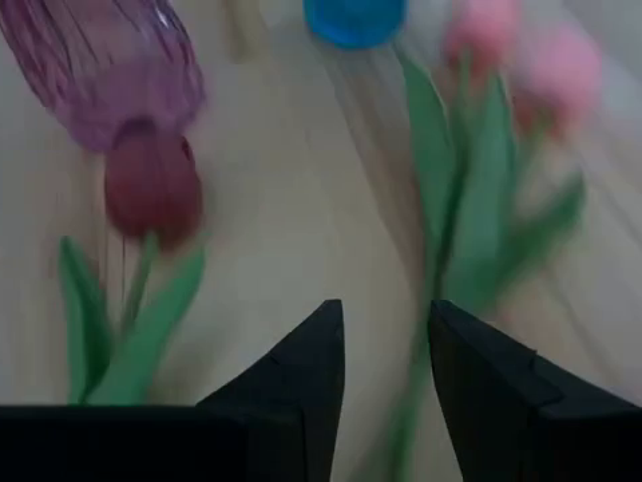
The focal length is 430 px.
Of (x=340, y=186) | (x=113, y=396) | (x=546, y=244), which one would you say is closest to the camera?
(x=113, y=396)

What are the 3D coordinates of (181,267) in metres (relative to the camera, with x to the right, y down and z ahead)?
(-0.052, 0.010, 0.165)

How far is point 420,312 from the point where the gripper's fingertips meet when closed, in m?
0.044

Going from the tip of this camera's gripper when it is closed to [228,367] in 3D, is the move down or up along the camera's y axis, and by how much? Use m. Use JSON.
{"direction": "down", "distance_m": 0.023}

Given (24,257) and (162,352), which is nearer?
(162,352)

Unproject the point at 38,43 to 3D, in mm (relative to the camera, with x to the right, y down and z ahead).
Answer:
(-102, -71, 162)

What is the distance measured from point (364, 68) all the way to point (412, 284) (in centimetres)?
11.7

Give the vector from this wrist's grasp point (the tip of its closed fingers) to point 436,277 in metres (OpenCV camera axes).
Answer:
(0.023, -0.006, 0.041)

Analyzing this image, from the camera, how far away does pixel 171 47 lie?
187mm

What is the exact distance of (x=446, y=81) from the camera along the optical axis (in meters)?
0.203

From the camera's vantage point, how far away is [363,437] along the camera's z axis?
0.130m

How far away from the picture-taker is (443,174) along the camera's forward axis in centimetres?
16.7

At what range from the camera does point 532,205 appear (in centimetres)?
16.6

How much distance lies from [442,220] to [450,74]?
0.089m

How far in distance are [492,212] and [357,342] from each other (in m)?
0.068

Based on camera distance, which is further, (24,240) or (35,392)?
(24,240)

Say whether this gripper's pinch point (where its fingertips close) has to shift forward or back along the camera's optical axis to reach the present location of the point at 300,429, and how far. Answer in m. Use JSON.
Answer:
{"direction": "back", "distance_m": 0.054}

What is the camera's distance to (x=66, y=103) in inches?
6.98

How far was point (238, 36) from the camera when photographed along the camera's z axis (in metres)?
0.234

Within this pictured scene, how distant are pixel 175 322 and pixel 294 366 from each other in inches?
3.72

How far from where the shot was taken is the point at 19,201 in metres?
0.189

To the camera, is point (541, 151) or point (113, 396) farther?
point (541, 151)

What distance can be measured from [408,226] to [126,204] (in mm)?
102

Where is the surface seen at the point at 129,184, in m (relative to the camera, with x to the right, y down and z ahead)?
(-0.066, -0.020, 0.154)

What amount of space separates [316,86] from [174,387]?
14.6 cm

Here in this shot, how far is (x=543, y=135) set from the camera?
7.21 inches

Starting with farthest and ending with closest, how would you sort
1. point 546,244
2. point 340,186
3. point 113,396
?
point 340,186
point 546,244
point 113,396
